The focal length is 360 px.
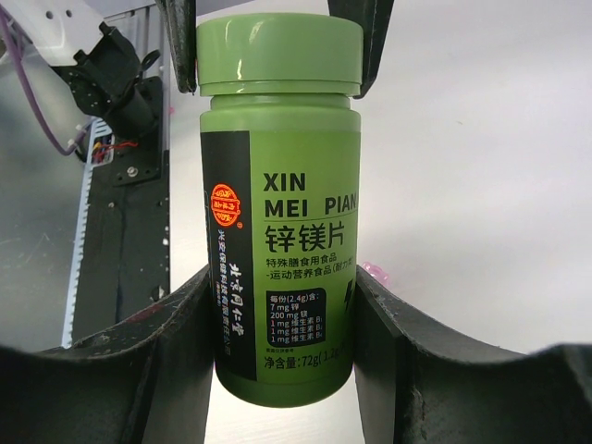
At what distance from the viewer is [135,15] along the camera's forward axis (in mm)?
679

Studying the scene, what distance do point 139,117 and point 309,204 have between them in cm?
47.8

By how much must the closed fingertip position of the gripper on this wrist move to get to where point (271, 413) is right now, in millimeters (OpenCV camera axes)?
(-20, 159, 194)

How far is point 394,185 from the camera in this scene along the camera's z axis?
16.83 inches

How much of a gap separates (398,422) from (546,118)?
482 millimetres

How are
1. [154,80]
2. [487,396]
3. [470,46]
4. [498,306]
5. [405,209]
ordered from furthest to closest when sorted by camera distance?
[154,80]
[470,46]
[405,209]
[498,306]
[487,396]

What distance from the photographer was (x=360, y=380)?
12.0cm

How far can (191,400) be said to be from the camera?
99 mm

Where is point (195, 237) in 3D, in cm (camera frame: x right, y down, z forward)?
(-12.2, 1.5, 44.3)

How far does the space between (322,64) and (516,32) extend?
556 mm

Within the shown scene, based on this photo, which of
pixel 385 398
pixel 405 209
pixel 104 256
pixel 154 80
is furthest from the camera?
pixel 154 80

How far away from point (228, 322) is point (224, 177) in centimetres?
4.4

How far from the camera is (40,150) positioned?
55.2 cm

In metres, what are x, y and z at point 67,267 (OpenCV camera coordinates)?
(-0.285, 0.053, 0.449)

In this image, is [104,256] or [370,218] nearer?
[370,218]

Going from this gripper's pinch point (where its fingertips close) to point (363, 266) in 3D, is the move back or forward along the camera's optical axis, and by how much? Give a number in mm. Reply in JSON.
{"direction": "forward", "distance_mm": 238}

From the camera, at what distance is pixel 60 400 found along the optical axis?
0.160 feet

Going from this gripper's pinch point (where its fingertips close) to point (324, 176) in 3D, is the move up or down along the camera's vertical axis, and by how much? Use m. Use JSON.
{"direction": "up", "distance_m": 0.033}

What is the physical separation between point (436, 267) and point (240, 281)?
0.318 metres

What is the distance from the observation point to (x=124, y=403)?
0.060 metres

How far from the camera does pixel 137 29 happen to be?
0.658 m

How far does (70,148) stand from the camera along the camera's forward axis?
53.1 centimetres

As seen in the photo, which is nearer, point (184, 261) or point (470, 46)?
point (184, 261)

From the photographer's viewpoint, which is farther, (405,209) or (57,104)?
(57,104)

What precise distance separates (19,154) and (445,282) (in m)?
0.634

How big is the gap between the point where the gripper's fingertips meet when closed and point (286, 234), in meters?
0.053

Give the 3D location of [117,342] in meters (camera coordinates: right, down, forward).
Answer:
(-0.036, 0.024, 0.073)
